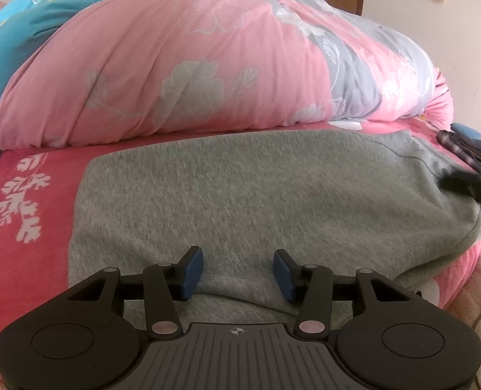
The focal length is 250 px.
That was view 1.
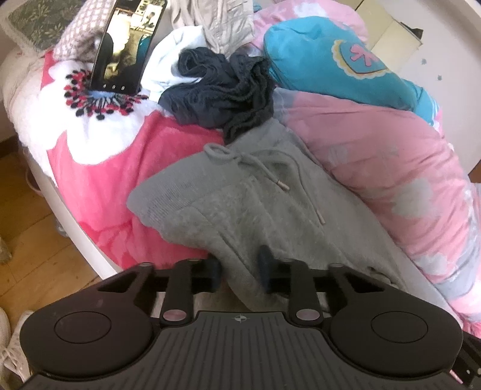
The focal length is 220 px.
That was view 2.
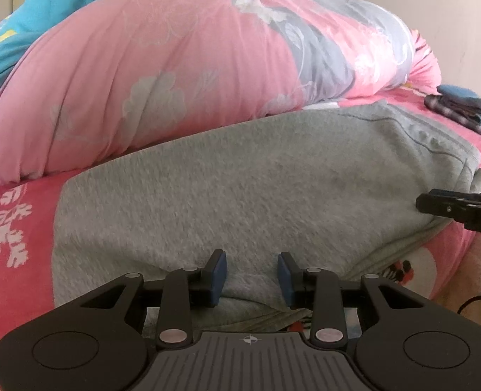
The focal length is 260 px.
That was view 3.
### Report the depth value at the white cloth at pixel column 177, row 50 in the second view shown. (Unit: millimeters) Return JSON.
{"value_mm": 268}

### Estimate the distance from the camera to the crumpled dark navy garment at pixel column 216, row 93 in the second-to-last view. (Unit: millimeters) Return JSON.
{"value_mm": 281}

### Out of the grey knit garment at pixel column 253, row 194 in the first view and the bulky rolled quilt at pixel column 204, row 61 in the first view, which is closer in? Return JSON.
{"value": "grey knit garment"}

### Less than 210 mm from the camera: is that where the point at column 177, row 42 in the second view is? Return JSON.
{"value": false}

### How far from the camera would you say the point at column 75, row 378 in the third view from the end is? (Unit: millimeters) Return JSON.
{"value_mm": 35}

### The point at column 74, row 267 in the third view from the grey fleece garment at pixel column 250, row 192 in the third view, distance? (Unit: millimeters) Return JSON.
{"value_mm": 147}

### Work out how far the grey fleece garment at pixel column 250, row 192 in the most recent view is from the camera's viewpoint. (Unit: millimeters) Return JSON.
{"value_mm": 213}

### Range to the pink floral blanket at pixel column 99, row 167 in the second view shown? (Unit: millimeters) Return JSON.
{"value_mm": 197}

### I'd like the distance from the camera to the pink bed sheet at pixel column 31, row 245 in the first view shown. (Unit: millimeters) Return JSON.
{"value_mm": 144}

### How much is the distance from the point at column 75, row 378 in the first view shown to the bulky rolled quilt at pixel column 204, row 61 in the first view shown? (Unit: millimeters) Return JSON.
{"value_mm": 314}

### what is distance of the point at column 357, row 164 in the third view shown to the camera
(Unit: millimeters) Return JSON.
{"value_mm": 246}

